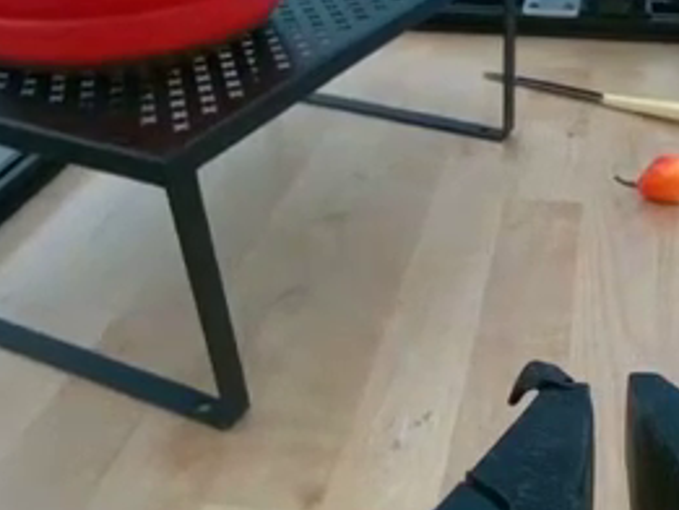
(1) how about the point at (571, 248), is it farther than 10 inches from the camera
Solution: yes
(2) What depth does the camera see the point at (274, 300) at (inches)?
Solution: 18.1 inches
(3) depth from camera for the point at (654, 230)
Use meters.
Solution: 0.472 meters
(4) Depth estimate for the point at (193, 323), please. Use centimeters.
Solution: 45.2 centimeters
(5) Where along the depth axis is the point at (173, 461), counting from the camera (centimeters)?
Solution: 37.5 centimeters
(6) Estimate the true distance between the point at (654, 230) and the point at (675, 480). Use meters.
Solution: 0.426 meters
